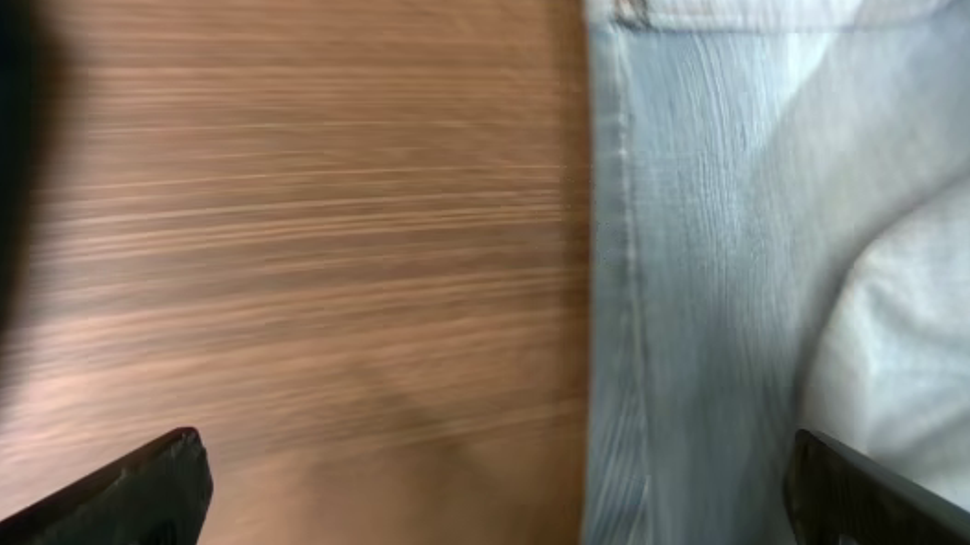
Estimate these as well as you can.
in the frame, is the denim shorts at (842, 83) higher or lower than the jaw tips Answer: In the frame, the denim shorts at (842, 83) appears higher than the jaw tips.
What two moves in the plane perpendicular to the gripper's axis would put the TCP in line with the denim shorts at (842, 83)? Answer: It's 13.7 centimetres to the right and 2.7 centimetres up in the gripper's frame.
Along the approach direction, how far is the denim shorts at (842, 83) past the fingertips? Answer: I'd say 17.2 centimetres.
